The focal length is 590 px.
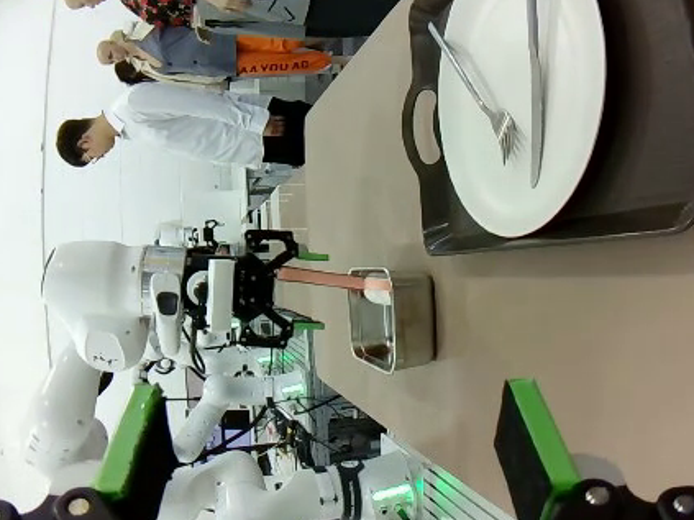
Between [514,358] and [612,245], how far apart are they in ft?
0.556

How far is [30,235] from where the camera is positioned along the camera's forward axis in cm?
392.7

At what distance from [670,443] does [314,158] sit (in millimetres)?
1023

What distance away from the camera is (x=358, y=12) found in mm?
2651

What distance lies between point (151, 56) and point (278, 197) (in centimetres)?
105.6

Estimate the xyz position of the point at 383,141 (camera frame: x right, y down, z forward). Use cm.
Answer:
(5.3, -17.2, 85.4)

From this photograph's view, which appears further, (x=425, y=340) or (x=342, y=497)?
(x=342, y=497)

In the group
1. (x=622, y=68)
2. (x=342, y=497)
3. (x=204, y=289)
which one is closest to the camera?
(x=622, y=68)

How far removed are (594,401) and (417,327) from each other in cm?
27.8

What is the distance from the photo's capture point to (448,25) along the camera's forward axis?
0.555 m

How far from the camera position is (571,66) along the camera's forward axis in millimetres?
399

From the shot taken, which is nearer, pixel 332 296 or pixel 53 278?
pixel 53 278

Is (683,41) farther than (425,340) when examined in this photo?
No

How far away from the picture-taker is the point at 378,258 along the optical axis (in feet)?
2.926

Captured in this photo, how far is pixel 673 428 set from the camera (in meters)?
0.339

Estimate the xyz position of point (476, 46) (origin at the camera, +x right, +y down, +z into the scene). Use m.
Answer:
(0.123, -0.201, 0.530)

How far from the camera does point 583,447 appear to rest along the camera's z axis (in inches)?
16.98

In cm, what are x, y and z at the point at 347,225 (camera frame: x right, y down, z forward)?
(0.0, -6.0, 104.0)

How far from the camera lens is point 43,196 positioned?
3.954 m

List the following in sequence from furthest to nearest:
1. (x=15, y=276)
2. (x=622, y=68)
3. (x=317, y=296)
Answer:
(x=15, y=276), (x=317, y=296), (x=622, y=68)

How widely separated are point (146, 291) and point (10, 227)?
154.17 inches

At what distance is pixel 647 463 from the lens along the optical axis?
1.181ft

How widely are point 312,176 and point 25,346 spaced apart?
3.573m
